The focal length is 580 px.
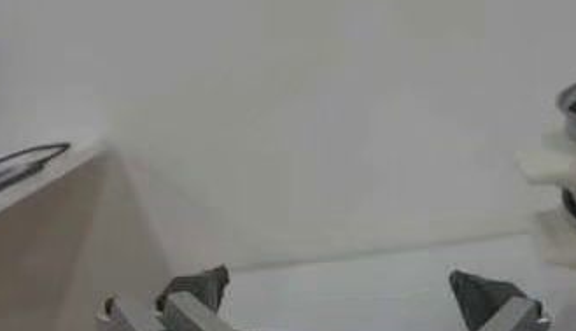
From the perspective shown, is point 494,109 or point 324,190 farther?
point 324,190

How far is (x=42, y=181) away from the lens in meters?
0.60

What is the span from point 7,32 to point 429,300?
1.998ft

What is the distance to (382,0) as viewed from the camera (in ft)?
2.17

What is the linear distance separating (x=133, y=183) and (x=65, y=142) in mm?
102

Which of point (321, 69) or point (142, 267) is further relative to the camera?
point (142, 267)

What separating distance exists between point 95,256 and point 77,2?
1.104 feet

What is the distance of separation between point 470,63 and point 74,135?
0.51 m

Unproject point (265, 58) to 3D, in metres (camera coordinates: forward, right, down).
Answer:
(0.700, -0.027, -0.130)

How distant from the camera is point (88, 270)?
0.81m

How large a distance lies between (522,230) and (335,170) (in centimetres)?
24.3

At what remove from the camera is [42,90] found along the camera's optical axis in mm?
755

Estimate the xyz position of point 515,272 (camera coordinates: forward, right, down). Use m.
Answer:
(0.618, 0.248, 0.116)

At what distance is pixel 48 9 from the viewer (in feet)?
2.38

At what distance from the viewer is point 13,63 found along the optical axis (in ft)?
2.47

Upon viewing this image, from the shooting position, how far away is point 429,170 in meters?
0.70

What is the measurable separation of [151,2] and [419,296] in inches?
18.34

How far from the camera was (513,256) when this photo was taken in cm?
64.9

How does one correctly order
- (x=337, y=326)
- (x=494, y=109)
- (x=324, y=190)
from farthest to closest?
(x=324, y=190)
(x=494, y=109)
(x=337, y=326)

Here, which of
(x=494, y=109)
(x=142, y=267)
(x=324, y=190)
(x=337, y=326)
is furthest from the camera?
(x=142, y=267)

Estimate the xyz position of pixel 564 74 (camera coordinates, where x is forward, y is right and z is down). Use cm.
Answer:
(65.2, 32.4, -10.6)

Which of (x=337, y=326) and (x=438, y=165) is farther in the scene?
(x=438, y=165)

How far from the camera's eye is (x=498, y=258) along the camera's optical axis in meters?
0.65
